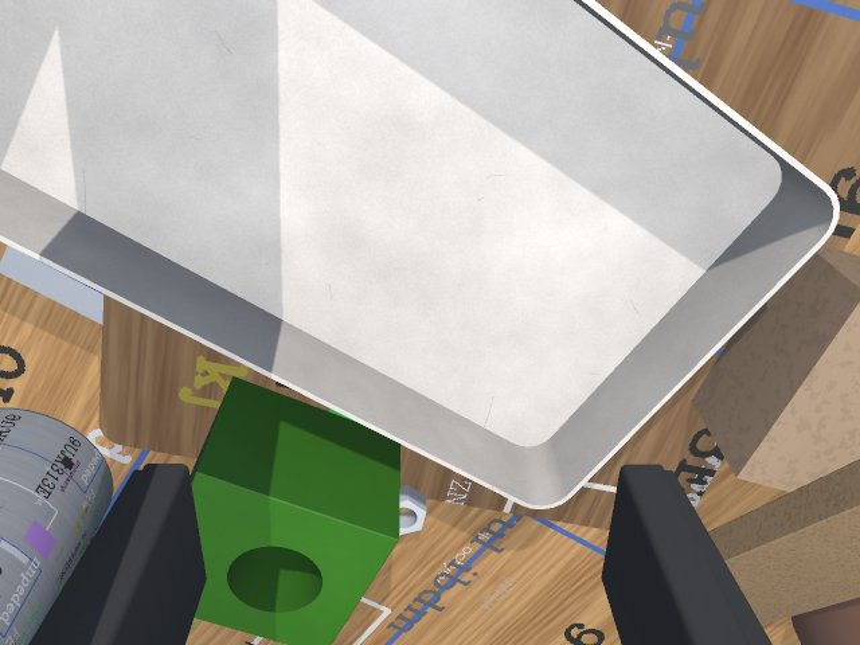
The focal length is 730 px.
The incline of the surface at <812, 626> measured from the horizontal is 86 degrees.
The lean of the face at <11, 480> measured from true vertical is 0 degrees.
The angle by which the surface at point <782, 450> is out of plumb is 90 degrees.
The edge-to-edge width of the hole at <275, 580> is 4 centimetres.
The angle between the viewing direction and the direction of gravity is 29 degrees.
